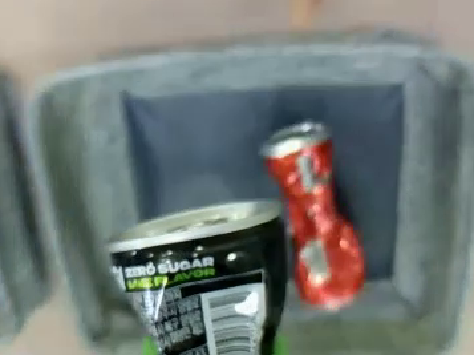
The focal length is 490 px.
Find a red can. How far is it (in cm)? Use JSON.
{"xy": [329, 255], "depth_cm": 33.5}
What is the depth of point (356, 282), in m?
0.338
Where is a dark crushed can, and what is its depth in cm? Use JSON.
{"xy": [202, 273], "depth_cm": 11.9}
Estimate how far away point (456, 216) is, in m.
0.295
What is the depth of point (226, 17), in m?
0.326
